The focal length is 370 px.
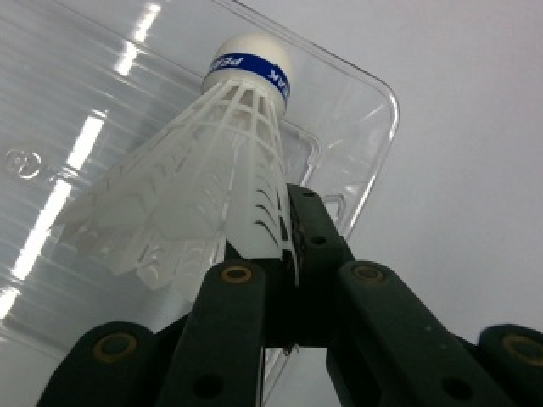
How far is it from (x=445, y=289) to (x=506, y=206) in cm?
5.7

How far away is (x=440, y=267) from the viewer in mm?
203

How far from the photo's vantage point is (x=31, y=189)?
0.166m

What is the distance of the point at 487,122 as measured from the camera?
20.8cm

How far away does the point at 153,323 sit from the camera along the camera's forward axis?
0.175 meters

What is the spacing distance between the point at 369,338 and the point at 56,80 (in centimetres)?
17.8

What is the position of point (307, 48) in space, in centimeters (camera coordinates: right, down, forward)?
(1.8, -8.0, 19.0)

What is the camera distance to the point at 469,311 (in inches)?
8.11

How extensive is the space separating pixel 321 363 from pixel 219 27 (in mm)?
178

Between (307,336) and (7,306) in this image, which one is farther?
(7,306)

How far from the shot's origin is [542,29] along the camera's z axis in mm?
213

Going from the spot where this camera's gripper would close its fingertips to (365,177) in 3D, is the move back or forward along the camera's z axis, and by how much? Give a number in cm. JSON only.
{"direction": "forward", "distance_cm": 8.2}

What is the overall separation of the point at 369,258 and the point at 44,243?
0.161 meters

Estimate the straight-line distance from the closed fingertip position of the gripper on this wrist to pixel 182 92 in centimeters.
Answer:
10.1

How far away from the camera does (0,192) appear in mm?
163

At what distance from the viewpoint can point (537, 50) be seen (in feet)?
0.698

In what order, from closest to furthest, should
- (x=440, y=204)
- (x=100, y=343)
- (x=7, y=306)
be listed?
(x=100, y=343)
(x=7, y=306)
(x=440, y=204)

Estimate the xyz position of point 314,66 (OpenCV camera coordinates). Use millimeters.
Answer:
(22, -70, 191)

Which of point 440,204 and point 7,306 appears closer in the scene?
point 7,306

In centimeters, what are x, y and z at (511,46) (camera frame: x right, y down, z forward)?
(13.1, -8.6, 21.0)

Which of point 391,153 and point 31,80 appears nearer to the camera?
point 31,80

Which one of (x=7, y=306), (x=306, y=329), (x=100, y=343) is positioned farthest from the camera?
(x=7, y=306)

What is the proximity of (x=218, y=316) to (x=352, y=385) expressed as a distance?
0.030 meters

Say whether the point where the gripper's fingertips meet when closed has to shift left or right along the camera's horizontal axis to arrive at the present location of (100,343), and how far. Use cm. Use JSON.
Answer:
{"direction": "left", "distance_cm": 2.9}

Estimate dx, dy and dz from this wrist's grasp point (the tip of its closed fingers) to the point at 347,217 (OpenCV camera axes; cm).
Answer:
(3.7, 0.0, 8.0)

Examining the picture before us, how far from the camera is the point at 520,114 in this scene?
0.693 ft

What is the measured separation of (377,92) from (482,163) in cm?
7.0
